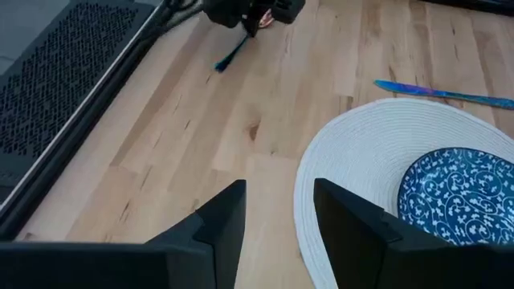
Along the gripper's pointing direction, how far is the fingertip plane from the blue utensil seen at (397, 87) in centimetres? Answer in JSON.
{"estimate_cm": 34.2}
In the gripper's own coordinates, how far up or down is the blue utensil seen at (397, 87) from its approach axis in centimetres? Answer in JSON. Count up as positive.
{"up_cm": 0.1}
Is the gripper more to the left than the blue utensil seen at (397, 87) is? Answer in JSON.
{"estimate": true}
